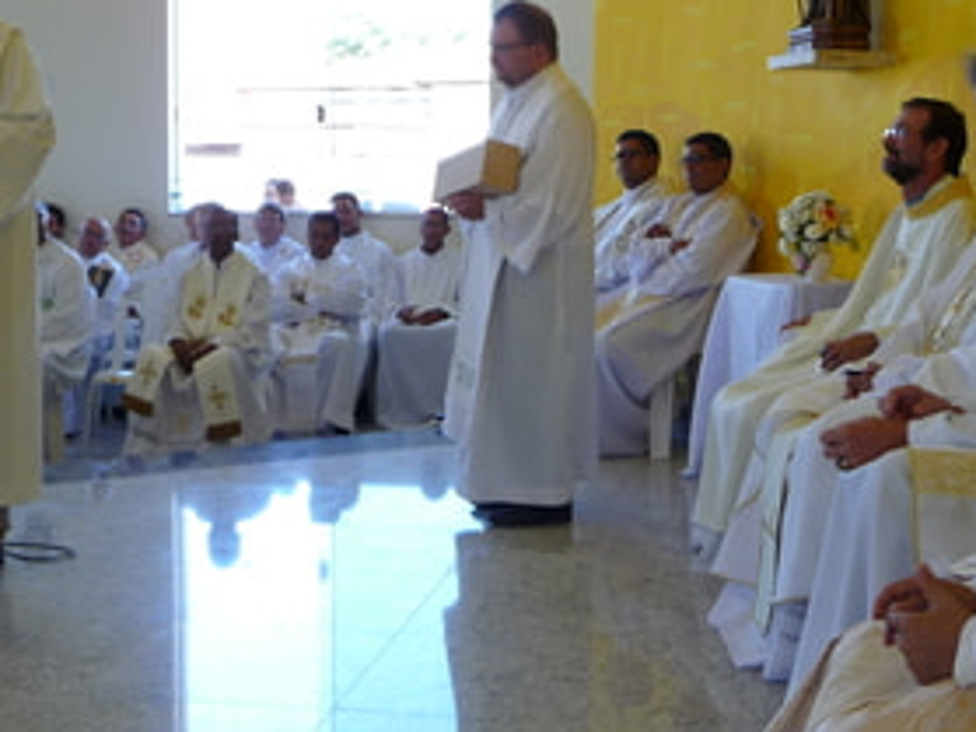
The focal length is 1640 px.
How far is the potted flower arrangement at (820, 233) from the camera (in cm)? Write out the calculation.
Edge pixels: (815, 191), (815, 276)
Physical size ≈ 31.8 cm
Apparent size = 276 - 191 = 85 px
Distance = focal length * physical size / apparent size = 1640 * 31.8 / 85 = 613.6 cm
